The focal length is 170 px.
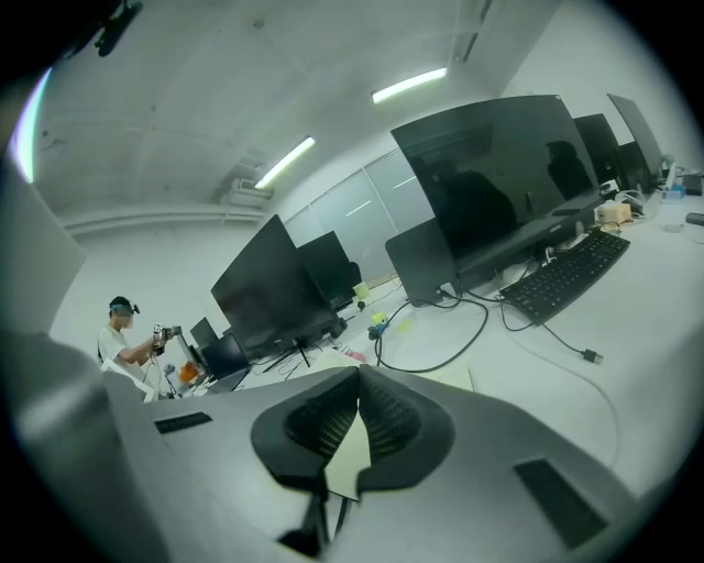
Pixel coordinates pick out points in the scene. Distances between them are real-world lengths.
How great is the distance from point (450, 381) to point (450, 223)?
31.4 cm

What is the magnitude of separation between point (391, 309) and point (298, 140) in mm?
3771

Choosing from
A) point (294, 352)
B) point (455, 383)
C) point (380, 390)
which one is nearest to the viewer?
point (380, 390)

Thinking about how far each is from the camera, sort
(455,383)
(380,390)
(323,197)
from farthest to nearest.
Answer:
1. (323,197)
2. (455,383)
3. (380,390)

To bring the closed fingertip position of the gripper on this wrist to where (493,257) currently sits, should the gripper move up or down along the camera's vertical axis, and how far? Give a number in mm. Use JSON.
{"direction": "up", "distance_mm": 114}

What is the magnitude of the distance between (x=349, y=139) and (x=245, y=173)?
218.4cm

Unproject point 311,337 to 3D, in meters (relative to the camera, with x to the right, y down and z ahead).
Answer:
(-0.195, 0.240, 0.723)

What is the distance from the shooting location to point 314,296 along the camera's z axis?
1.604 ft

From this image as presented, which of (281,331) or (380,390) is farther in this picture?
(281,331)

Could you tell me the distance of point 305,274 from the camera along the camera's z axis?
1.548ft

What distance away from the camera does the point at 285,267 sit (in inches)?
19.15

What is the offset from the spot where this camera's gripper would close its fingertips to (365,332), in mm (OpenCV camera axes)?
(41, 103, 415)

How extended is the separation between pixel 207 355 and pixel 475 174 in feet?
4.799

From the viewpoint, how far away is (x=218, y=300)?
2.326 feet

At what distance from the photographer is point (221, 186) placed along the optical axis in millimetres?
2580

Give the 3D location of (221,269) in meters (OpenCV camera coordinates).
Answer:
(-2.401, -0.251, 2.542)

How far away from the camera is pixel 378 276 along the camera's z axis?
3239mm

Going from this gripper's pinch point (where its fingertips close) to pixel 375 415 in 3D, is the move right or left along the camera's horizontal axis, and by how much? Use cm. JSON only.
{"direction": "right", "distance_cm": 1.9}

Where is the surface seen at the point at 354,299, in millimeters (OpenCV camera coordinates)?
(-2, 109, 1140)

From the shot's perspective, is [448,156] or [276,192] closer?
[448,156]

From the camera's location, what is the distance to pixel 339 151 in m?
2.751

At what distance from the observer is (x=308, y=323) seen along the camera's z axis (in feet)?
1.765

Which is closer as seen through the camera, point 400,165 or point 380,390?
point 380,390

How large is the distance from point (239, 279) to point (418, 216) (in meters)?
2.935

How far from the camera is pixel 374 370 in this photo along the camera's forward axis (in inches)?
3.77

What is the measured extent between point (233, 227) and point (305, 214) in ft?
5.291

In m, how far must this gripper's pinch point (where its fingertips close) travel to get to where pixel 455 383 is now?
0.236
